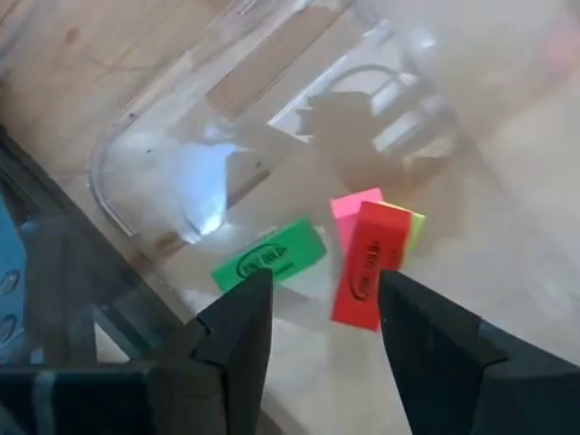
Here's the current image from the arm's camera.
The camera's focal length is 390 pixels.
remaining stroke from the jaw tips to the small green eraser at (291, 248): 6.3 centimetres
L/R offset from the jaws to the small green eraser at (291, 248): left: 1.2 centimetres
